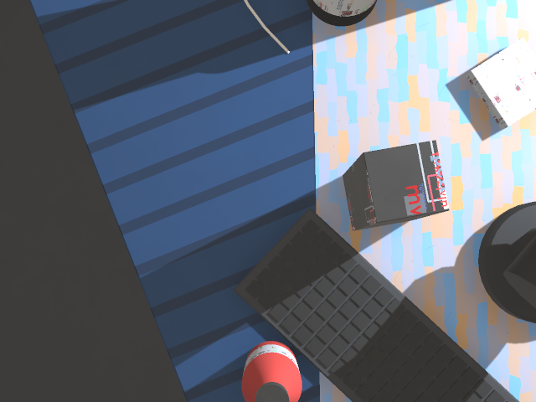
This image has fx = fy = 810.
farther target (the box seen at <507, 83>, point <60, 274>): Point <60, 274>.
depth at the bottle seen at <271, 374>: 30 inches.
point <182, 110> depth value: 38 inches.
depth at point <386, 285>: 37 inches.
depth at point <306, 251>: 37 inches.
measured depth of point <386, 357>: 37 inches.
